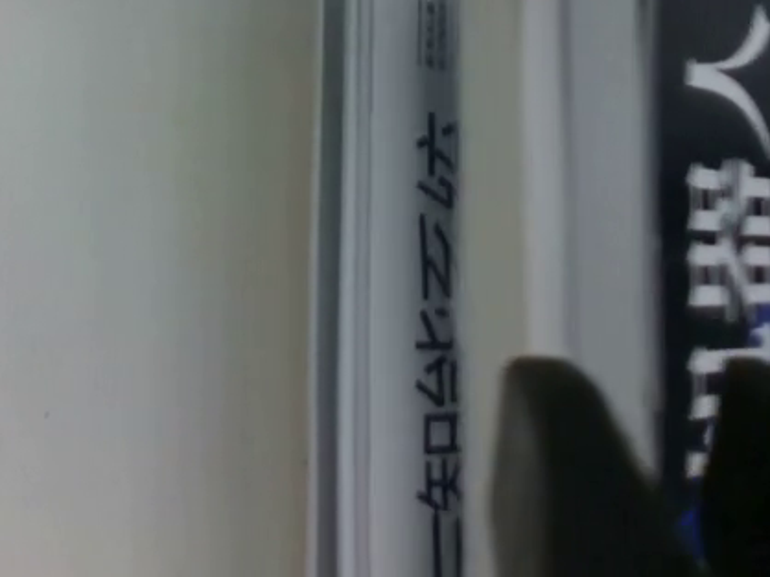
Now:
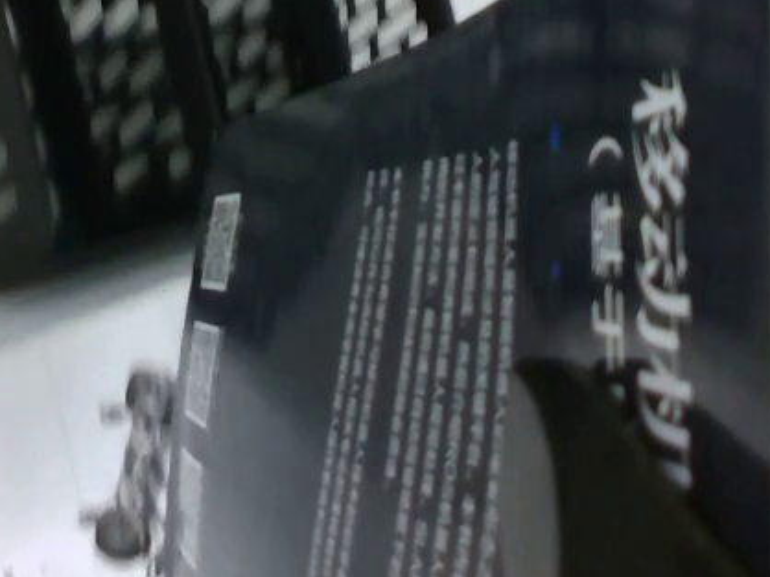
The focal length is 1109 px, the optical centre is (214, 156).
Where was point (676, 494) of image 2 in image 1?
on the gripper
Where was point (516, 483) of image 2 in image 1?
on the gripper
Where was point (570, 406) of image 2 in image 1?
on the gripper
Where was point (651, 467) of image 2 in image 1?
on the gripper
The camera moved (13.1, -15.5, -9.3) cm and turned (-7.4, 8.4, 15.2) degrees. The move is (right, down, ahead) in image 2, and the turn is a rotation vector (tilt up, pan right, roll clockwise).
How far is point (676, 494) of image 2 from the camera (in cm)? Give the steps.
In image 1: it moves with the camera, so can't triangulate
Depth ~ 8.4 cm
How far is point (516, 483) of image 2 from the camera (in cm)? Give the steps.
In image 1: it moves with the camera, so can't triangulate
Depth ~ 11.0 cm
